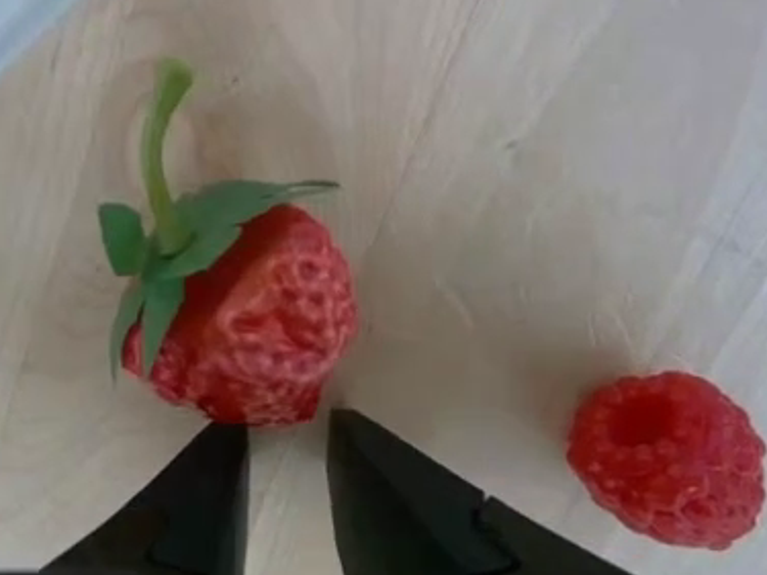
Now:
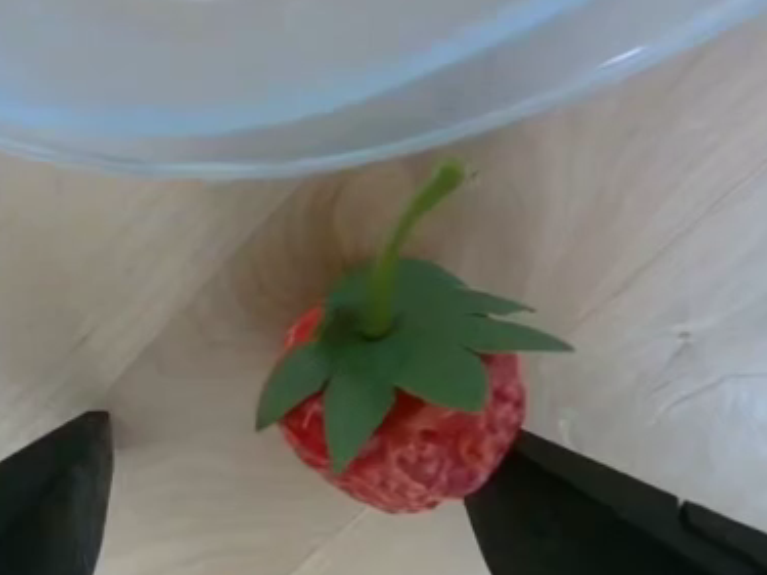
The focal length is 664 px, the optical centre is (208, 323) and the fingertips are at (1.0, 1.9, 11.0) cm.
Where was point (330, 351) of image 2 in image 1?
[145, 283]
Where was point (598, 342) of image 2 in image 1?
[433, 184]
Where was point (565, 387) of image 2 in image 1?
[421, 242]
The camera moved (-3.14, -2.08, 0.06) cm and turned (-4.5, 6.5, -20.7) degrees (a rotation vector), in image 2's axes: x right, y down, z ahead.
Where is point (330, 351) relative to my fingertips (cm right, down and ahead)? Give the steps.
In image 1: (145, 283)
Lens distortion: small
Corrected for the turn = (145, 283) rotated by (4.5, -6.5, 20.7) degrees = (97, 196)
Parallax in x = 97 - 330 = -233 px
Pixels from centre = 97 - 208 = -111 px
Depth = (focal length * move right - pixels from centre * move ahead) / parallax = (664 * (-3.14) - (-111) * 0.06) / (-233) = (-2084.96 - (-6.66)) / (-233) = -2078.3 / (-233) = 8.9 cm
Right of the camera = (x - centre x) * depth / focal length = (330 - 208) * 8.9 / 664 = 1.6 cm
Down from the camera = (y - centre y) * depth / focal length = (351 - 323) * 8.9 / 664 = 0.4 cm
Offset = (right, down, depth) - fingertips = (1.6, 0.4, 8.9) - (1.0, 1.9, 11.0) = (0.6, -1.5, -2.1) cm
Is that point where the fingertips would close? no
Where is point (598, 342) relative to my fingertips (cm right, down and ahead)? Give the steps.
In image 1: (433, 184)
Lens distortion: small
Corrected for the turn = (433, 184) rotated by (4.5, -6.5, 20.7) degrees = (398, 210)
Parallax in x = 398 - 598 = -200 px
Pixels from centre = 398 - 208 = 190 px
Depth = (focal length * move right - pixels from centre * move ahead) / parallax = (664 * (-3.14) - 190 * 0.06) / (-200) = (-2084.96 - 11.4) / (-200) = -2096.36 / (-200) = 10.5 cm
Right of the camera = (x - centre x) * depth / focal length = (598 - 208) * 10.5 / 664 = 6.2 cm
Down from the camera = (y - centre y) * depth / focal length = (342 - 323) * 10.5 / 664 = 0.3 cm
Offset = (right, down, depth) - fingertips = (6.2, 0.3, 10.5) - (1.0, 1.9, 11.0) = (5.2, -1.6, -0.5) cm
Is that point where the fingertips would close? no
